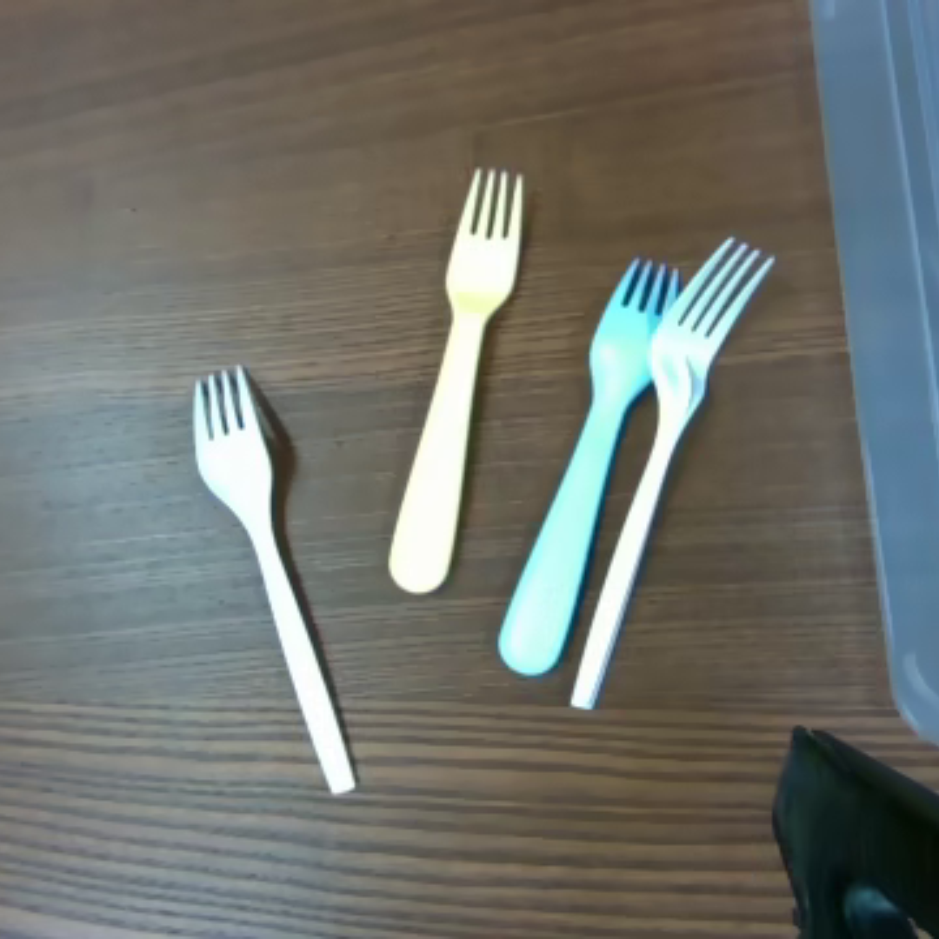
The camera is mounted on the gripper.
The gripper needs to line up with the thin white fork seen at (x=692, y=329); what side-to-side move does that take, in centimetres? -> Roughly 11.3 centimetres to the right.
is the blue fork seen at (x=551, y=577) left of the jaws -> No
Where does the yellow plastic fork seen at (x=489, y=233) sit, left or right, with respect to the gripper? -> Right for the yellow plastic fork seen at (x=489, y=233).
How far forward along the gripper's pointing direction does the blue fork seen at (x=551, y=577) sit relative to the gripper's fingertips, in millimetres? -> Approx. 185 millimetres.
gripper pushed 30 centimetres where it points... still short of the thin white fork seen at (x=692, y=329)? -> No
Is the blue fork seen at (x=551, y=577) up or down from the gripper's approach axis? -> It's down.
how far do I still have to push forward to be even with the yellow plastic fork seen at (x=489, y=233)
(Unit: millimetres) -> Around 262 millimetres forward.
